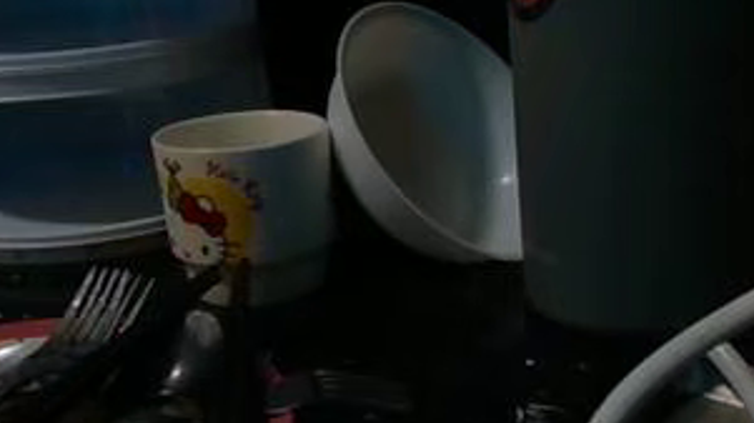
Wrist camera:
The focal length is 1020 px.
**Question:** I'm trying to figure out if the white bowl or the mug is closer to the camera. Which?
**Answer:** The mug, it seems.

**Question:** Would the mug make it through a 0.03 metres-wide passage?
**Answer:** No.

